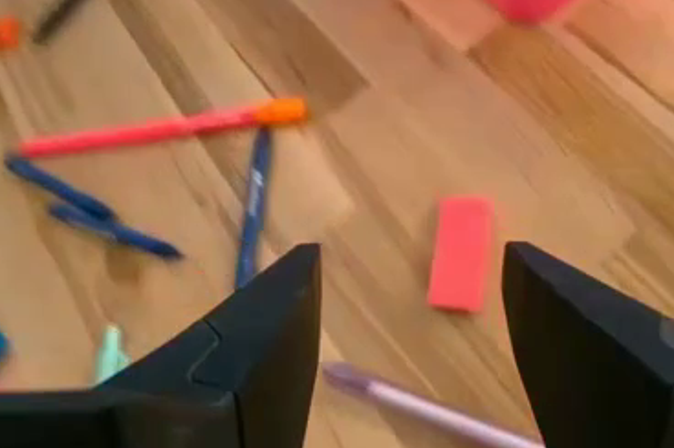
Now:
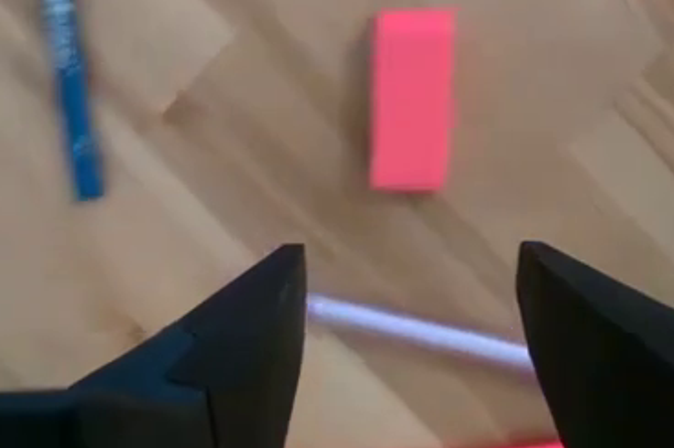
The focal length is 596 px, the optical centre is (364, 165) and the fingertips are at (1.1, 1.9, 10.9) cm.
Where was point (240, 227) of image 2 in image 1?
[337, 333]
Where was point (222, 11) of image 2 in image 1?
[351, 195]
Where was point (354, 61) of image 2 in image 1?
[427, 227]
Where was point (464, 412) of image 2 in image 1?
out of view
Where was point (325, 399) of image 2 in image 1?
out of view
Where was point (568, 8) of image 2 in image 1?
[568, 203]
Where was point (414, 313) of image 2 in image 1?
[445, 404]
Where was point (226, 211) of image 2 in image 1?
[327, 317]
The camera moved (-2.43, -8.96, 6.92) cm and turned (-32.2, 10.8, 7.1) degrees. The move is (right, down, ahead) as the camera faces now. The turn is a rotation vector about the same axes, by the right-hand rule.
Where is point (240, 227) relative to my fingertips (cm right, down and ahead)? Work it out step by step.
In image 1: (337, 333)
Lens distortion: small
With the camera's turn undone = (337, 333) rotated by (32.2, -10.8, -7.1) degrees = (219, -2)
Disparity in y = -2 − 227 = -229 px
Pixels from centre = -2 − 165 = -167 px
Depth = (focal length × move down − pixels from centre × move ahead) / disparity = (596 × (-8.96) − (-167) × 6.92) / (-229) = (-5340.16 − (-1155.64)) / (-229) = -4184.52 / (-229) = 18.3 cm
Right of the camera = (x − centre x) × depth / focal length = (240 − 364) × 18.3 / 596 = -3.8 cm
Down from the camera = (y − centre y) × depth / focal length = (227 − 165) × 18.3 / 596 = 1.9 cm
From the fingertips = (right, down, depth) − fingertips = (-3.8, 1.9, 18.3) − (1.1, 1.9, 10.9) = (-4.9, 0.0, 7.4) cm
If I closed now, would that point be between the fingertips? no
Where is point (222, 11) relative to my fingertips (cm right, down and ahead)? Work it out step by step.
In image 1: (351, 195)
Lens distortion: small
With the camera's turn undone = (351, 195) rotated by (32.2, -10.8, -7.1) degrees = (204, -164)
Disparity in y = -164 − 11 = -175 px
Pixels from centre = -164 − 165 = -329 px
Depth = (focal length × move down − pixels from centre × move ahead) / disparity = (596 × (-8.96) − (-329) × 6.92) / (-175) = (-5340.16 − (-2276.68)) / (-175) = -3063.48 / (-175) = 17.5 cm
Right of the camera = (x − centre x) × depth / focal length = (222 − 364) × 17.5 / 596 = -4.2 cm
Down from the camera = (y − centre y) × depth / focal length = (11 − 165) × 17.5 / 596 = -4.5 cm
From the fingertips = (right, down, depth) − fingertips = (-4.2, -4.5, 17.5) − (1.1, 1.9, 10.9) = (-5.3, -6.4, 6.6) cm
If I closed now, would that point be between the fingertips? no
